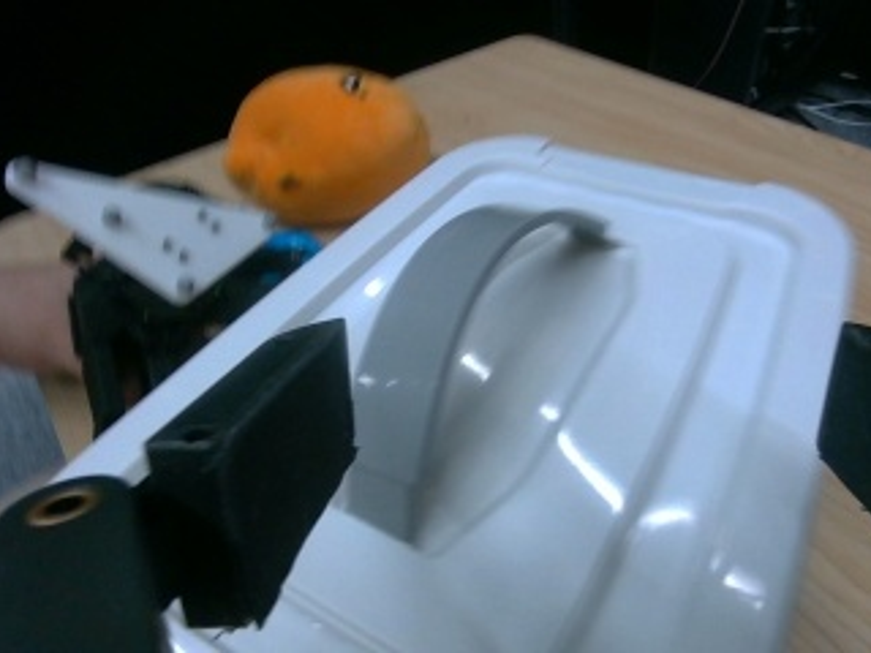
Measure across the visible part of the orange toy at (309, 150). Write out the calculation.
Real span: about 13.2 cm
Opposite edges: (248, 197), (395, 85)
Span in pixels = sqrt((395 - 248)^2 + (197 - 85)^2) = 185 px
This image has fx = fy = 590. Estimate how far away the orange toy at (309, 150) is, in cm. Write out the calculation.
Depth = focal length * real span / span in pixels = 590 * 13.2 / 185 = 42.1 cm
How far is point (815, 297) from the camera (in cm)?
18.4
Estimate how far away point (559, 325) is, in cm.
17.9
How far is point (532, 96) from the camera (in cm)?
61.5
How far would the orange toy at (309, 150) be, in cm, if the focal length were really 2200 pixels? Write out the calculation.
Depth = focal length * real span / span in pixels = 2200 * 13.2 / 185 = 157.0 cm
